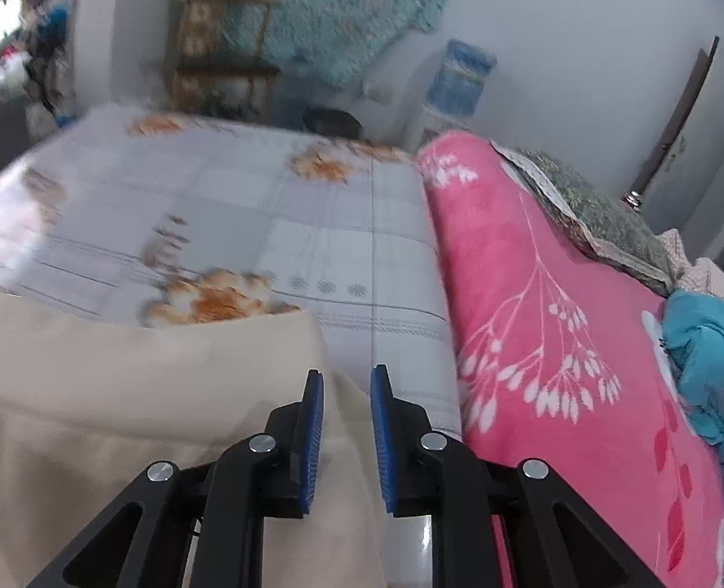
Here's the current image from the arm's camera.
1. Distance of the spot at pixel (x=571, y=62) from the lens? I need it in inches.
About 48.3 inches.
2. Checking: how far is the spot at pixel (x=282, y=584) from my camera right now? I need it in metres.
About 0.094 metres from the camera.
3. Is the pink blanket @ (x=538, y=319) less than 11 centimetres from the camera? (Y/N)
N.
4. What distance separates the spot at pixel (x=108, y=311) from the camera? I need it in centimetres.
About 18.8 centimetres.
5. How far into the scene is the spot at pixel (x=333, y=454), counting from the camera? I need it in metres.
I'd estimate 0.139 metres.
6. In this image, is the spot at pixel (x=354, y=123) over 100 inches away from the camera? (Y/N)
N.
